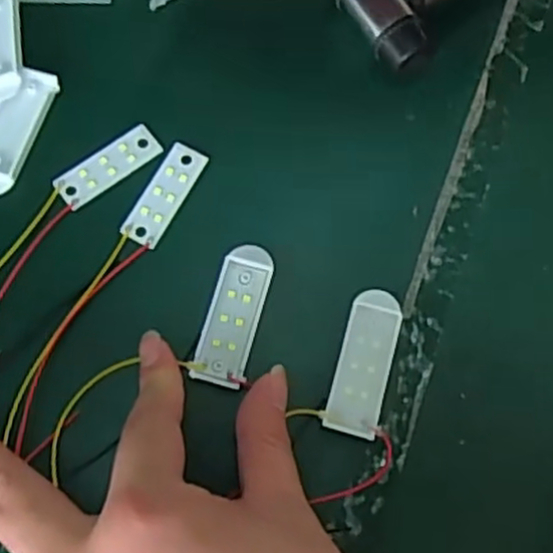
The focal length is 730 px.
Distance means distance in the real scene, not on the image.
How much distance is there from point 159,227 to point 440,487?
0.491 ft

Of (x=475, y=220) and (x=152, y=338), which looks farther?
(x=475, y=220)

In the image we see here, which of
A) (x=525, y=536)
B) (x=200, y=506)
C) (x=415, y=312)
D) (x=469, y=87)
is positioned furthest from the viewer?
(x=469, y=87)

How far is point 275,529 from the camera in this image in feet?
0.713

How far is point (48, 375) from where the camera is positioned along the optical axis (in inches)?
10.95

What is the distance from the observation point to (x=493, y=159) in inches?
12.58

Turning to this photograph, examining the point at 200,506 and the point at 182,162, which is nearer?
the point at 200,506

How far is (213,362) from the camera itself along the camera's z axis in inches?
11.09

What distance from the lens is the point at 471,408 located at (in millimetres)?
283

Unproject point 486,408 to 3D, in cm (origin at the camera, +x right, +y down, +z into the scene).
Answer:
(8.0, 5.1, 28.3)

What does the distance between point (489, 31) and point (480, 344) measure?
146 mm

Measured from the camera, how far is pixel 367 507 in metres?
0.270

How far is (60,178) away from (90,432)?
107 millimetres

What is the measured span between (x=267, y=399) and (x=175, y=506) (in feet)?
0.227

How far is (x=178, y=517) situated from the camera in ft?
0.672

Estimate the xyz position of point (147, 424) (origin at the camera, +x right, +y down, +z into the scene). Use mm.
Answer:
(-44, 50, 246)

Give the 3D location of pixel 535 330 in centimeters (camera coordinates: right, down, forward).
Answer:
(10.2, 2.1, 29.1)

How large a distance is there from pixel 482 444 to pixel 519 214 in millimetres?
98

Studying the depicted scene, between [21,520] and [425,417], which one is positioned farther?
[425,417]

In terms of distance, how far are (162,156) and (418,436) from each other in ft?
0.508

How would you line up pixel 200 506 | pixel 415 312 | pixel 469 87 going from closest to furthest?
1. pixel 200 506
2. pixel 415 312
3. pixel 469 87

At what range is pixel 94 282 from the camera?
29.2 cm

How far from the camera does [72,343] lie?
0.284 metres
